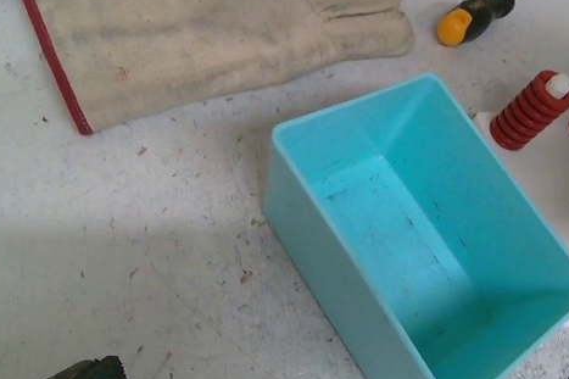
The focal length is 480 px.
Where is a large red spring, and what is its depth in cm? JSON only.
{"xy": [536, 107], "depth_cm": 30.2}
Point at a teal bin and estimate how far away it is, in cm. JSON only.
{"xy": [441, 277], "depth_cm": 28.9}
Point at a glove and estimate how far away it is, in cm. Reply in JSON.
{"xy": [151, 27], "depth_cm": 27.7}
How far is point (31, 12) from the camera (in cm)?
26.0
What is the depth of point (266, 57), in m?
0.288
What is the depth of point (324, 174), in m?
0.285
